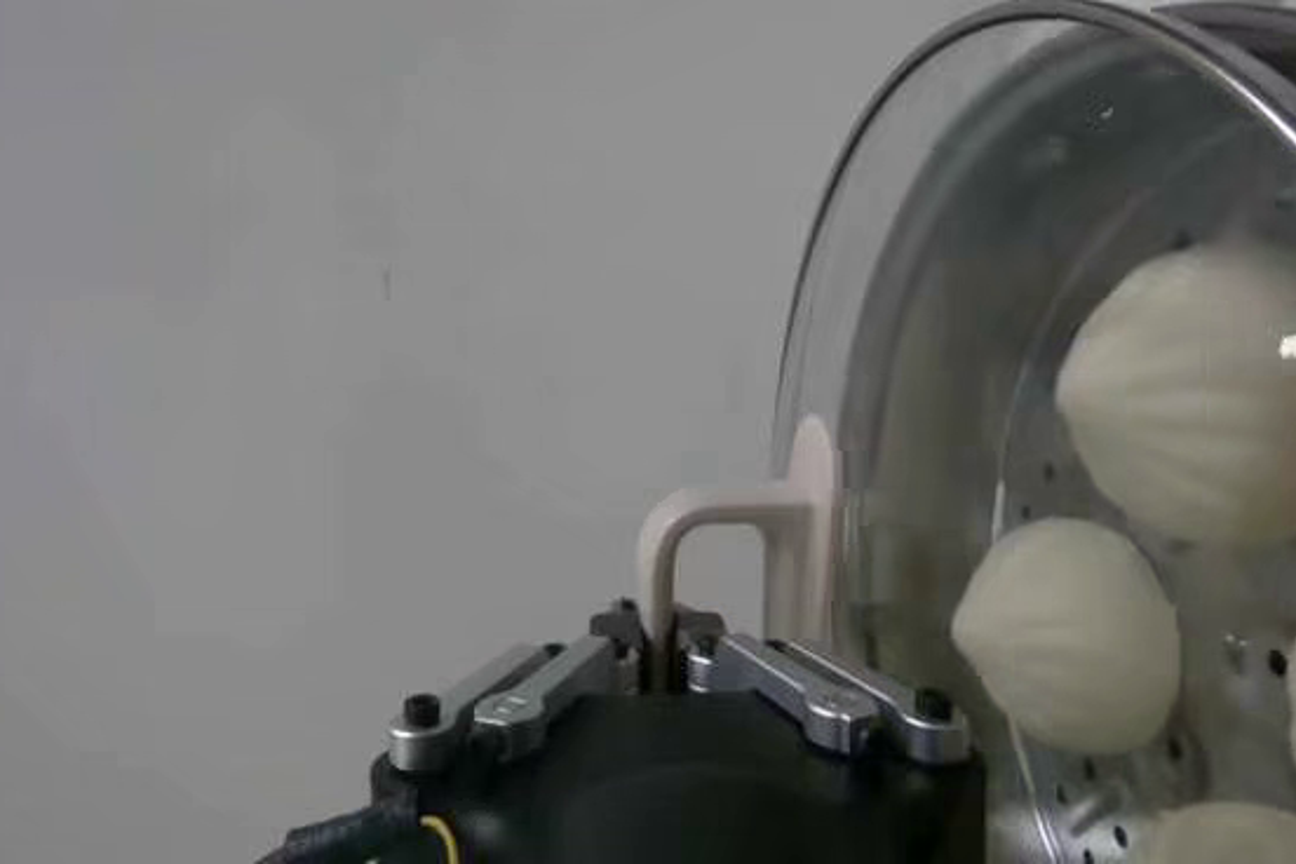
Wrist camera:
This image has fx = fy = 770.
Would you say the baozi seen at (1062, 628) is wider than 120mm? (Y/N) N.
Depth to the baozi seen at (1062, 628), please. 240mm.
